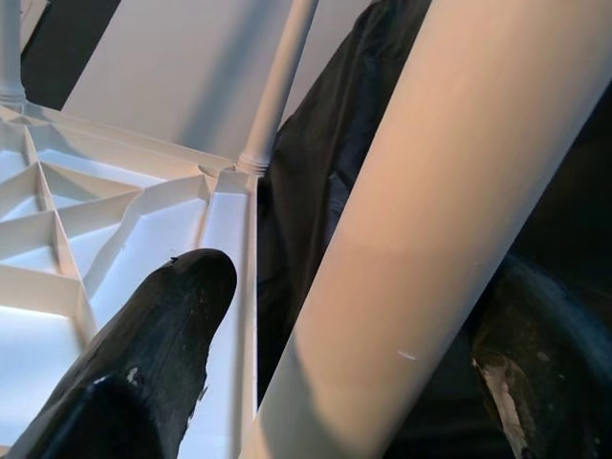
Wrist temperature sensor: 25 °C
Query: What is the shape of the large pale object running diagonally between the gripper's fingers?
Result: A long, smooth cylinder
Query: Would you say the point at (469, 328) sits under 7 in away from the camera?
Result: Yes
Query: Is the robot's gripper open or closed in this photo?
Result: The gripper is open.
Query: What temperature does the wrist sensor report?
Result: The wrist sensor reports 25 °C.
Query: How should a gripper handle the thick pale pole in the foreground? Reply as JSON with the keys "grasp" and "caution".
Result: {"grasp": "close the fingers evenly on opposite sides of the pole", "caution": "its smooth, rounded surface may slip, so grip firmly without crushing it"}
